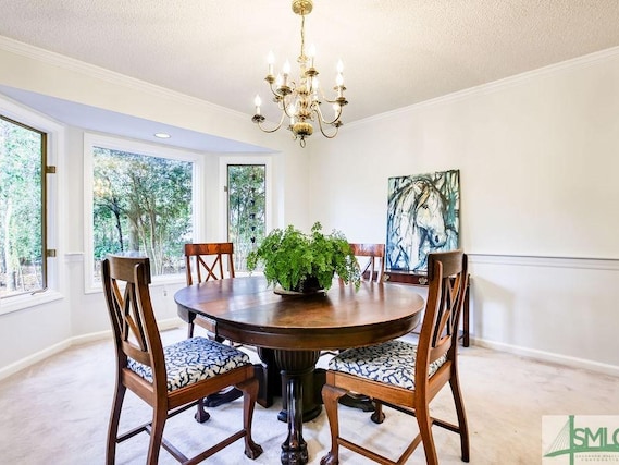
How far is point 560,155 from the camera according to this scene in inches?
111

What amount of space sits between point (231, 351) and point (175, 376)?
0.32m

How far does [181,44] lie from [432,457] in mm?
2941

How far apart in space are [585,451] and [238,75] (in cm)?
347

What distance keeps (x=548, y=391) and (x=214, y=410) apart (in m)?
2.29

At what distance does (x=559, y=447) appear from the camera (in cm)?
178

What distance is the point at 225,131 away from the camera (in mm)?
3848

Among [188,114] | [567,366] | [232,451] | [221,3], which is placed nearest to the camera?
[232,451]

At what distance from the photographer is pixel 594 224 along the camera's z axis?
2.68 meters

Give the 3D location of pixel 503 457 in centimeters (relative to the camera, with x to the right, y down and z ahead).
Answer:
(97, 112, 168)

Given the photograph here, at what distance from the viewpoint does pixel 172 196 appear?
426cm

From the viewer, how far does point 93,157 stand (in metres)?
3.60

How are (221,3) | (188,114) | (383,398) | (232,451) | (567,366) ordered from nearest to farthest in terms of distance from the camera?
(383,398) < (232,451) < (221,3) < (567,366) < (188,114)

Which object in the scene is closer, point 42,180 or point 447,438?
point 447,438

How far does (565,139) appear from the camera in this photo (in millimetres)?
2811

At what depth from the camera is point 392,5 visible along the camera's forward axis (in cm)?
209

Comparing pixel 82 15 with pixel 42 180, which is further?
pixel 42 180

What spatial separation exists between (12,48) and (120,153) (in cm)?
143

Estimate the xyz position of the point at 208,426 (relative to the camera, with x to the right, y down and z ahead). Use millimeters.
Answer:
(-595, 1138, 1996)

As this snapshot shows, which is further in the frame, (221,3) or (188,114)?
(188,114)

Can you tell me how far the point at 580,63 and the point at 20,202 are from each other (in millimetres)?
4843

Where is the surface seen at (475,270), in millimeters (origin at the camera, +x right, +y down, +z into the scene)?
(1640, 375, 3325)

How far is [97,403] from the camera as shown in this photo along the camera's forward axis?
89.1 inches
